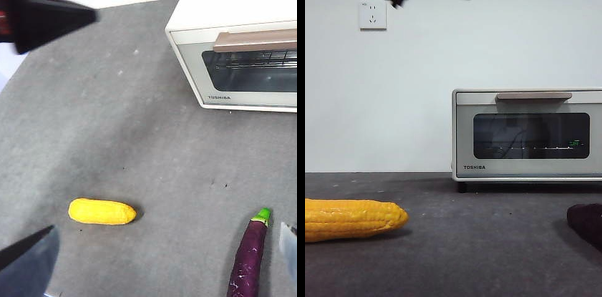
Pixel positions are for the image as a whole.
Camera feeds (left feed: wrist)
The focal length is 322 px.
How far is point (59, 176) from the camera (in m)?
0.687
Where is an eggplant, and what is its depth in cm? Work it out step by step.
Position in the image: (248, 275)
Edge pixels: (233, 267), (260, 271)
Size in the image = sqrt((260 - 233)**2 + (271 - 267)**2) = 27 px
Actual size ~ 3.5 cm
Depth = focal length * actual size / size in the image = 322 * 3.5 / 27 = 41.7 cm
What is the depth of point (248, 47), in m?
0.399
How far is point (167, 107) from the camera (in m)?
0.670
